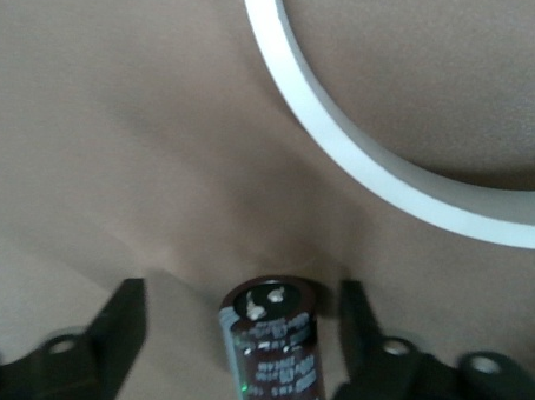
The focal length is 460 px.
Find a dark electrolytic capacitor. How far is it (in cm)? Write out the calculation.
Pixel: (273, 350)
Opposite edges: (229, 353), (317, 345)
Size in pixels = √((317 - 229)² + (353 - 345)²) = 88 px
Real size ≈ 2.7 cm
Distance from the camera = focal length × real size / size in pixels = 460 × 2.7 / 88 = 14.1 cm
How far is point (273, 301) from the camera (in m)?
0.14
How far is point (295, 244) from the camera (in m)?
0.15
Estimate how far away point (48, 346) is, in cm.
11.2
